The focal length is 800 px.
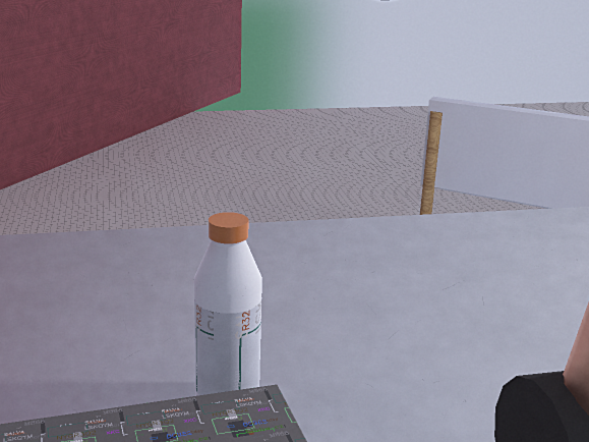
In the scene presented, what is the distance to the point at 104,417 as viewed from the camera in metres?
0.52

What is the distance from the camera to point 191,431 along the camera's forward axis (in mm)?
514

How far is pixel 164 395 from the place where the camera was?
2.151ft

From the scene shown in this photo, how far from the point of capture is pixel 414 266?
90.7 centimetres

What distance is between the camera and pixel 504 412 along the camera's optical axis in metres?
0.49

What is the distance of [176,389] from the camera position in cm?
66.5

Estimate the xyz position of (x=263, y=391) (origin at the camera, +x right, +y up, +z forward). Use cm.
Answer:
(-2.2, -11.9, 55.9)

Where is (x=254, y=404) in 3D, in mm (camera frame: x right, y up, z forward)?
(-27, -125, 544)

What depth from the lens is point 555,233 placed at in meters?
1.01

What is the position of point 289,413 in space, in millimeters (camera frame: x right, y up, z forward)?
(-4, -129, 536)

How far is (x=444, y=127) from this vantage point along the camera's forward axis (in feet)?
6.01

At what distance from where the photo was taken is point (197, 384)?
0.63m
